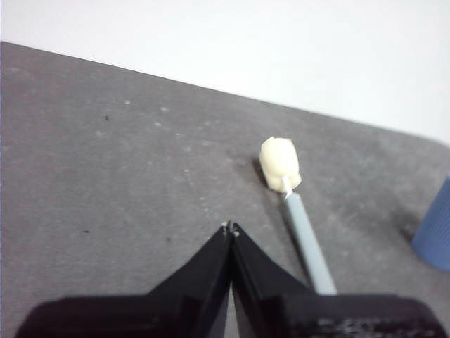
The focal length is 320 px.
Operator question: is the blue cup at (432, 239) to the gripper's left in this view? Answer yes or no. no
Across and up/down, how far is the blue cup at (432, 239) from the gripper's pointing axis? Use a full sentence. The in-plane displacement from the gripper axis to the blue cup at (432, 239) amounts to 10.0in right and 6.0in down.
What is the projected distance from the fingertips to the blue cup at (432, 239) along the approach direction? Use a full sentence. Only counting the approach direction, the blue cup at (432, 239) is forward of the fingertip plane by 9.2in.
